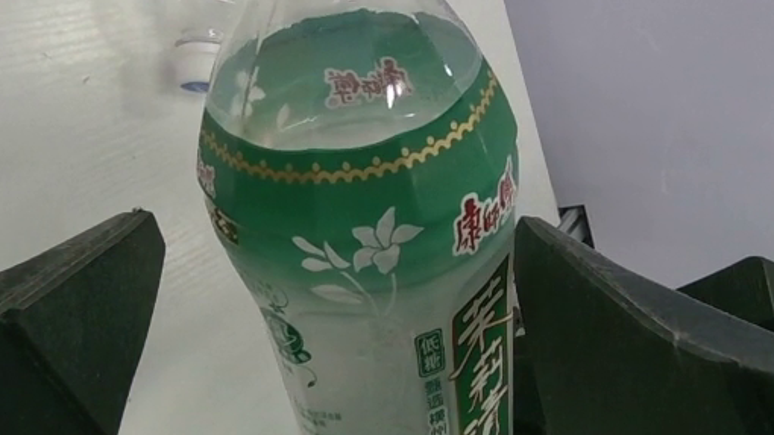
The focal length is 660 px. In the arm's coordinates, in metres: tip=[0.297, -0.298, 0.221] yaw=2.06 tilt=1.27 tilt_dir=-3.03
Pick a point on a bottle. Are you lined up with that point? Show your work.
Bottle: pixel (357, 137)
Spot straight below the gripper: (334, 225)
Gap right in the picture ~ -0.031 m (measured in the arm's xy plane; from this camera angle, the point appears right of the landing spot)
Gap up in the picture ~ 0.010 m
Picture right, in the arm's axes = (cos(yaw), sin(yaw)) = (cos(2.06), sin(2.06)) = (-0.470, 0.883)
Picture up, in the arm's axes = (-sin(yaw), cos(yaw)) = (-0.883, -0.470)
Move = gap right * picture right + gap up * picture up = -0.031 * (-0.470, 0.883) + 0.010 * (-0.883, -0.470) = (0.006, -0.032) m
New position = tip + move = (0.297, -0.298) + (0.006, -0.032) = (0.303, -0.330) m
Length of the move = sqrt(0.006**2 + (-0.032)**2) = 0.033 m
Lined up (within 0.02 m)? 0.033 >= 0.02, so no
